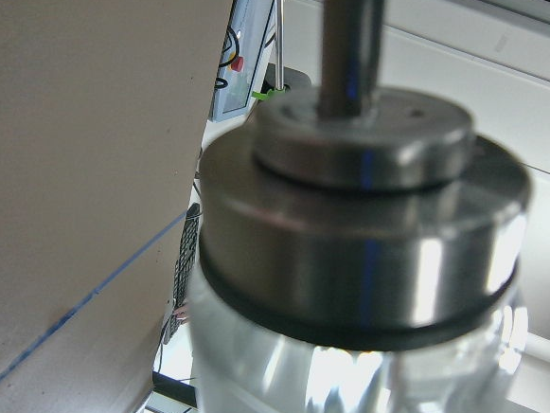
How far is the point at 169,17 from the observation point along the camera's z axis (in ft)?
1.34

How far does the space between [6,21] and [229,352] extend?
0.747ft

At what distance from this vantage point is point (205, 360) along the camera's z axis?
11.25 inches

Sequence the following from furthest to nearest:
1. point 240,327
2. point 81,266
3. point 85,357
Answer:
1. point 85,357
2. point 81,266
3. point 240,327

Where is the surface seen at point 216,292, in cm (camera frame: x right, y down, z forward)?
(-4.1, 5.9, 30.4)

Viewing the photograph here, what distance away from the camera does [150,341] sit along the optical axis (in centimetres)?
75.1

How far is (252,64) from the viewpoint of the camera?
98.8 cm

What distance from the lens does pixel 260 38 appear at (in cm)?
97.6

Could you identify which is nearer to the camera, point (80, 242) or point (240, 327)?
point (240, 327)

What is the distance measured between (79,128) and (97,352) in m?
0.32

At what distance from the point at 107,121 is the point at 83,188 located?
2.38 inches

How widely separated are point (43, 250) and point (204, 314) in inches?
5.86

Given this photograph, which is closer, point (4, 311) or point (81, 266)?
point (4, 311)

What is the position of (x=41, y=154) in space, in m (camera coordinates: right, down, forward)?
(-0.162, -0.036, 0.308)

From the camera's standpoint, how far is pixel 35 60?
0.891 ft

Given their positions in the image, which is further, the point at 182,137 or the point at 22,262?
the point at 182,137

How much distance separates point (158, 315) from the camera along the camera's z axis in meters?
0.73

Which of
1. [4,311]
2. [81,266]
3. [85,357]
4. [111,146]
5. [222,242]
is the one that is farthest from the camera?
[85,357]

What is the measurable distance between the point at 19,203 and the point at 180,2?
23.6cm

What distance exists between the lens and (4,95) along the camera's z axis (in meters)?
0.26

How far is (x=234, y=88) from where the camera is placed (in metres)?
0.93

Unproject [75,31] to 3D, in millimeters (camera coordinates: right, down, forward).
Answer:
(-133, -116, 295)

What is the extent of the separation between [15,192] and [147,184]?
0.663 feet
